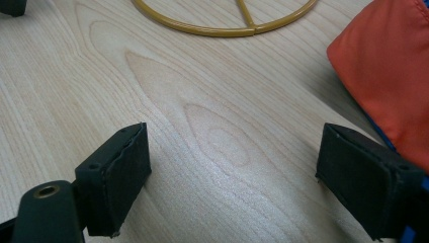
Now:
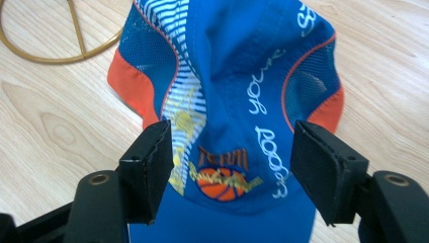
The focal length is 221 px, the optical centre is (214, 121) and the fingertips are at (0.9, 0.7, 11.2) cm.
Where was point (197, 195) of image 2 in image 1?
out of view
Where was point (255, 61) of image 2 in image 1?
out of view
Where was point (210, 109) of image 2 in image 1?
out of view
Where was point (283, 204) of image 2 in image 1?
out of view
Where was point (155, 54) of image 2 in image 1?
out of view
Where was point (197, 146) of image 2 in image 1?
out of view
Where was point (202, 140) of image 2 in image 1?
out of view
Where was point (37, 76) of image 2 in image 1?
[179, 49]
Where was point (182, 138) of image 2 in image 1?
out of view
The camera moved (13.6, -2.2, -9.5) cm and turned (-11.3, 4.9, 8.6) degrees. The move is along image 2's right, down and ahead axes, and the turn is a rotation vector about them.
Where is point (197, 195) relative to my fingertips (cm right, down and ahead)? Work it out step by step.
In image 1: out of view, so can't triangulate
Depth ~ 14.4 cm
Right of the camera = (x - centre x) * depth / focal length = (197 - 214) * 14.4 / 221 = -1.1 cm
Down from the camera = (y - centre y) * depth / focal length = (195 - 121) * 14.4 / 221 = 4.8 cm
From the fingertips = (right, down, depth) - fingertips = (-1.1, 4.8, 14.4) - (0.9, 0.7, 11.2) = (-2.0, 4.1, 3.2) cm
Between the fingers? no
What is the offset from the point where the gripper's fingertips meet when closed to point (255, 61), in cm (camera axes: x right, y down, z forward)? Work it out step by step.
In image 1: out of view, so can't triangulate
Depth ~ 12.4 cm
Right of the camera = (x - centre x) * depth / focal length = (255 - 214) * 12.4 / 221 = 2.3 cm
Down from the camera = (y - centre y) * depth / focal length = (61 - 121) * 12.4 / 221 = -3.4 cm
From the fingertips = (right, down, depth) - fingertips = (2.3, -3.4, 12.4) - (0.9, 0.7, 11.2) = (1.4, -4.1, 1.2) cm
Between the fingers? no
